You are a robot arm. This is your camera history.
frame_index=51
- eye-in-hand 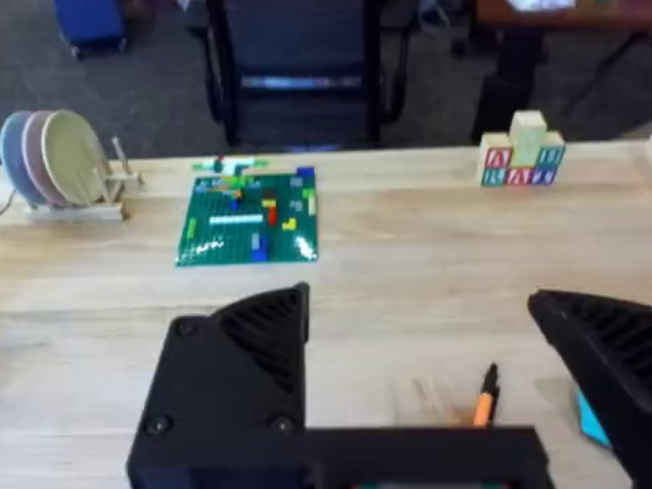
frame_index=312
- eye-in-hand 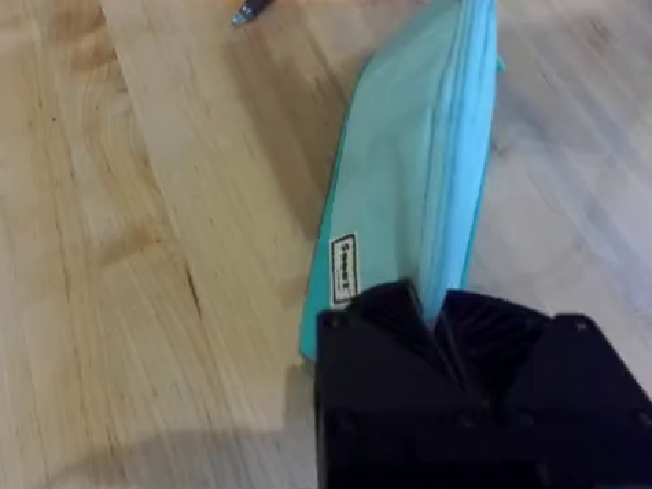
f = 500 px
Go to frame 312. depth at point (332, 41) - 0.364 metres
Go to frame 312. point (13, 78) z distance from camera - 0.340 metres
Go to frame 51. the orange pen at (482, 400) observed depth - 0.429 metres
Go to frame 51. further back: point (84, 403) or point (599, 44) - Point (599, 44)
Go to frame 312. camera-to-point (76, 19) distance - 0.364 metres
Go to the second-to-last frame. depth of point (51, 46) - 3.294 metres
